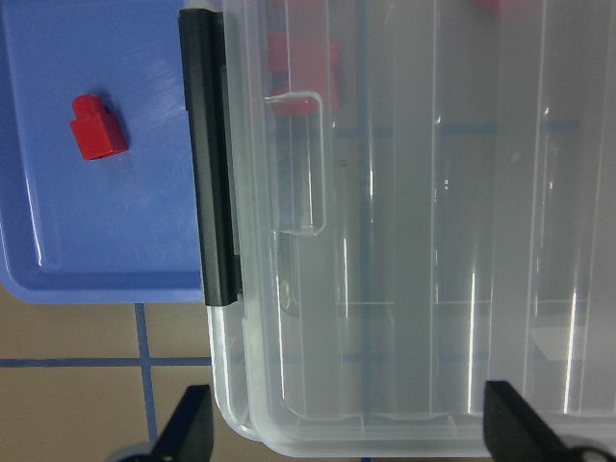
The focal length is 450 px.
Question: how much do we shift the wrist sideways to center the fingers on the red block seen at (97,130)
Give it in mm.
Answer: left: 208 mm

Question: Forward gap along the gripper's pointing direction between gripper tips and the red block seen at (97,130) in mm?
Answer: approx. 258 mm

